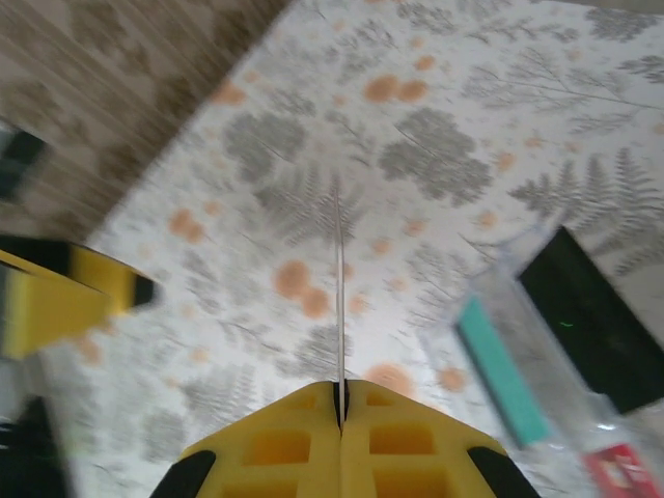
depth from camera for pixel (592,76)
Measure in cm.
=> 34.7 cm
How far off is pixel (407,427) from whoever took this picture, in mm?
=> 70 mm
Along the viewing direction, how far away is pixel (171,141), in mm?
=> 630 mm
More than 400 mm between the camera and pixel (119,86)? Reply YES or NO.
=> YES
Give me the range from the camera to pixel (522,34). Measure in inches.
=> 15.7 in
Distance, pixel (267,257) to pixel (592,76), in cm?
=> 34.8 cm
